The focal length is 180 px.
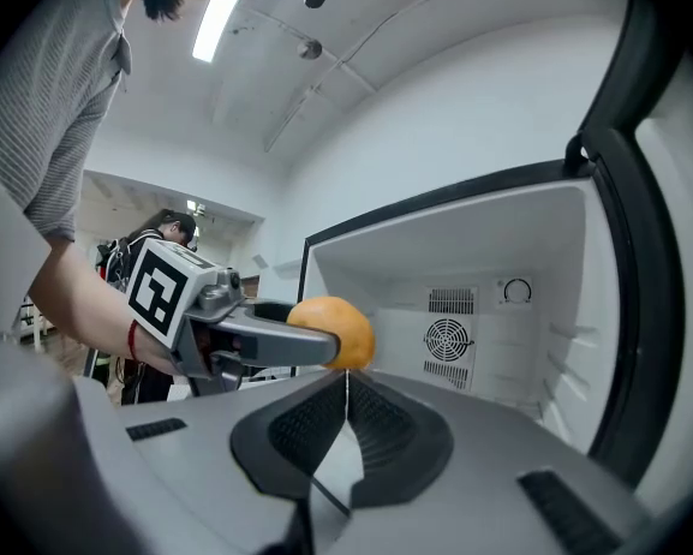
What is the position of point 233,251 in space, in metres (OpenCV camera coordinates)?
(-3.177, -0.743, 4.605)

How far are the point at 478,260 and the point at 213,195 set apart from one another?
2660 mm

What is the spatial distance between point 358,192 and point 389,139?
45.1 centimetres

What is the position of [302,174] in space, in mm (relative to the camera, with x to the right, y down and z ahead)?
(-580, -1355, 2177)

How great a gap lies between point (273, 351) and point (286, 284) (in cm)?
213.4

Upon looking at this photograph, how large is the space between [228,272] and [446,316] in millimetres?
365

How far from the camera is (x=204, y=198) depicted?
1.787m

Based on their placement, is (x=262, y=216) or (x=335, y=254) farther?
(x=262, y=216)

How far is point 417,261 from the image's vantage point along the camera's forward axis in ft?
1.008

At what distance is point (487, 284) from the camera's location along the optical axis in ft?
0.925

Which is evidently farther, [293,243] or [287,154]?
[287,154]

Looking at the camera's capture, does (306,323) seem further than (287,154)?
No

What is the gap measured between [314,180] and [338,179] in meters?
0.491

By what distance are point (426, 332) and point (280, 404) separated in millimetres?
350

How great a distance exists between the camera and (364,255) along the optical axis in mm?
311

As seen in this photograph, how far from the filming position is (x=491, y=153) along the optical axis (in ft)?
1.994

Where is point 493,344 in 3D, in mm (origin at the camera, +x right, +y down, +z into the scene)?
(254, 114, 254)

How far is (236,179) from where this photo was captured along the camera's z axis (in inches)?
81.07

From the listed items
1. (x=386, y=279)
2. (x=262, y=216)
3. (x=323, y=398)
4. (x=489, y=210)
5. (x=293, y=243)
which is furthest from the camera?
(x=262, y=216)

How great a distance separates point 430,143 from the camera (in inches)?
33.81

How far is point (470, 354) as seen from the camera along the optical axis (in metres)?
0.278

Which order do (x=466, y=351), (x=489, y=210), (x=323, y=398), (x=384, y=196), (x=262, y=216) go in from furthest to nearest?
(x=262, y=216) > (x=384, y=196) > (x=466, y=351) > (x=489, y=210) > (x=323, y=398)

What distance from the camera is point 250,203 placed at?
220.2 cm
